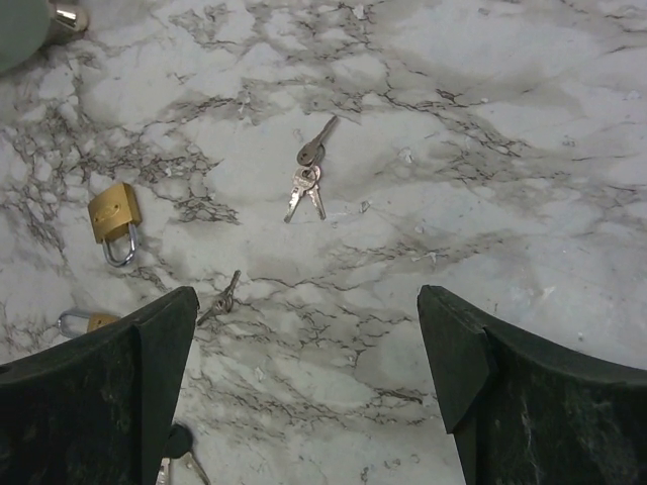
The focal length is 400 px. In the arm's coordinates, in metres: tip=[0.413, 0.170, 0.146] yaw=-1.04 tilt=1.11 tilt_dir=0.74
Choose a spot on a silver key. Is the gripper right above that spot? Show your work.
Silver key: at (313, 152)
Going straight down, the gripper lands at: (386, 304)
Gap right in the picture ≈ -0.048 m
Gap up in the picture ≈ 0.112 m
Picture right, in the arm's axes = (cos(yaw), sin(yaw)) = (cos(-1.04), sin(-1.04)) = (0.506, -0.862)
Picture up, in the arm's axes = (-sin(yaw), cos(yaw)) = (0.862, 0.506)
Move = gap right × picture right + gap up × picture up = -0.048 × (0.506, -0.862) + 0.112 × (0.862, 0.506) = (0.072, 0.098) m
New position = tip + move = (0.413, 0.170) + (0.072, 0.098) = (0.485, 0.268) m
Distance to move = √(0.072² + 0.098²) = 0.122 m
Lined up (within 0.02 m)? 0.122 ≥ 0.02, so no
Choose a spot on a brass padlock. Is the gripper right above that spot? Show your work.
Brass padlock: at (115, 217)
Going straight down, the gripper lands at: (386, 304)
Gap right in the picture ≈ -0.234 m
Gap up in the picture ≈ 0.078 m
Picture right, in the arm's axes = (cos(yaw), sin(yaw)) = (cos(-1.04), sin(-1.04)) = (0.506, -0.862)
Picture up, in the arm's axes = (-sin(yaw), cos(yaw)) = (0.862, 0.506)
Move = gap right × picture right + gap up × picture up = -0.234 × (0.506, -0.862) + 0.078 × (0.862, 0.506) = (-0.051, 0.241) m
New position = tip + move = (0.413, 0.170) + (-0.051, 0.241) = (0.362, 0.411) m
Distance to move = √((-0.051)² + 0.241²) = 0.246 m
Lined up (within 0.02 m)? 0.246 ≥ 0.02, so no
